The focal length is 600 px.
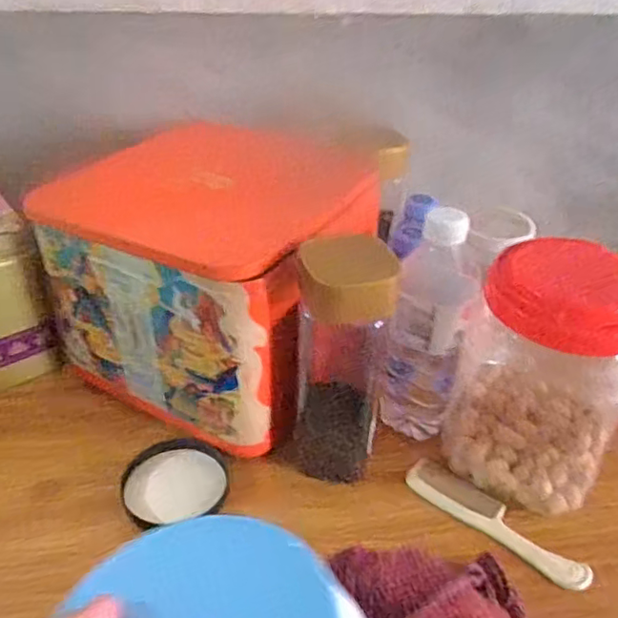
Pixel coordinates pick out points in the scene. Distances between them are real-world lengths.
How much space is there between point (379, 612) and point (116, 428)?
0.29 meters

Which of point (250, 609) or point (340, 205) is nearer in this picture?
point (250, 609)

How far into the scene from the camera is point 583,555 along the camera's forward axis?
0.47 m

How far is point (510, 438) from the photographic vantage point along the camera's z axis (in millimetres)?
511

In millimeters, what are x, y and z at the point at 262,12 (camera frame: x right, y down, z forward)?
(-45, -287, 582)

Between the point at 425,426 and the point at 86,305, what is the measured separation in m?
0.31

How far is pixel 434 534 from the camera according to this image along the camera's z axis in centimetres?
46.5

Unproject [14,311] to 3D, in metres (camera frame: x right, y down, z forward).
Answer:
(-0.263, 0.002, 0.538)

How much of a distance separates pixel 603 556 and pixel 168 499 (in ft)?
1.12

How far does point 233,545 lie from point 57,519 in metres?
0.26

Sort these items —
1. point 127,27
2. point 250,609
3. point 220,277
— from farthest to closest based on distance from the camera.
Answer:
point 127,27
point 220,277
point 250,609

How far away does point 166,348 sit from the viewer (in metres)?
0.47

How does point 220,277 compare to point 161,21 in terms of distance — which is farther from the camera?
point 161,21

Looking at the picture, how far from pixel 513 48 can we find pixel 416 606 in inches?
22.13

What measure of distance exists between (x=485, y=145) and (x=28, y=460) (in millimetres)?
588

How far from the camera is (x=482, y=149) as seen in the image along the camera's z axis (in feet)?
2.35

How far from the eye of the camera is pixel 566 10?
2.030 ft

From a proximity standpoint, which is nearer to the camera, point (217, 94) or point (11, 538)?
point (11, 538)

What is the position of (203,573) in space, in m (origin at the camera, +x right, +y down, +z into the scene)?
(-0.045, 0.114, 0.259)

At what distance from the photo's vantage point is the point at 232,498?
482mm

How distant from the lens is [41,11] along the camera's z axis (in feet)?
1.86

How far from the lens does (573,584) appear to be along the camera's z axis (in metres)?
0.43

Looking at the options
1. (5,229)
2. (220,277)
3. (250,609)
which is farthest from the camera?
(5,229)
